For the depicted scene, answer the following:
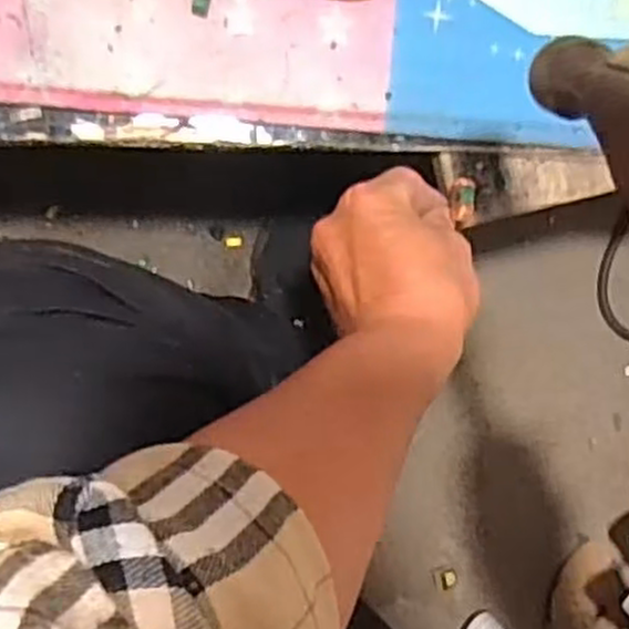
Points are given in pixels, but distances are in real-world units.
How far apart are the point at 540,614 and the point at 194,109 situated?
0.571 metres

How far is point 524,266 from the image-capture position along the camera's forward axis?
73.0cm

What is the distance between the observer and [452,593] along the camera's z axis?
0.760 m

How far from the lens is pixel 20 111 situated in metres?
0.412

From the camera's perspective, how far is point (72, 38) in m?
0.405

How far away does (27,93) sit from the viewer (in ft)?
1.331

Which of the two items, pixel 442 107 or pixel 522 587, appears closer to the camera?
pixel 442 107

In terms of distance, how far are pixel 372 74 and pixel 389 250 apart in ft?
0.355

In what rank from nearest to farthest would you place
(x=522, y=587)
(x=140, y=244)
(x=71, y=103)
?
(x=71, y=103), (x=140, y=244), (x=522, y=587)

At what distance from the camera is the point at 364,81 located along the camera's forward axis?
42.4cm

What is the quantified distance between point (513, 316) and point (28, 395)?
1.757 ft

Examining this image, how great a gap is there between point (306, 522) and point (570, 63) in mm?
175

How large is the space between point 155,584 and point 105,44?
299mm

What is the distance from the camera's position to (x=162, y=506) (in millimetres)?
223

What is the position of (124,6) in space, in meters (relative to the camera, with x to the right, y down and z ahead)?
(-0.095, -0.155, 0.407)

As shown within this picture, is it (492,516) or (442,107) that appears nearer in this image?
(442,107)

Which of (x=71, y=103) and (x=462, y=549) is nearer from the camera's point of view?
(x=71, y=103)

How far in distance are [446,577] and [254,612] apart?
58.0cm

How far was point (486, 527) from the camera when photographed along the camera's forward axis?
0.768m

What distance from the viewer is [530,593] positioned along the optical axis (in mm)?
774

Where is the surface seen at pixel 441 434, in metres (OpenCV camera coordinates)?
(0.109, 0.104, 0.754)

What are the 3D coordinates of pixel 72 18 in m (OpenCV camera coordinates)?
(-0.121, -0.148, 0.405)

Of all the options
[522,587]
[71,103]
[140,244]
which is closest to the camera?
[71,103]
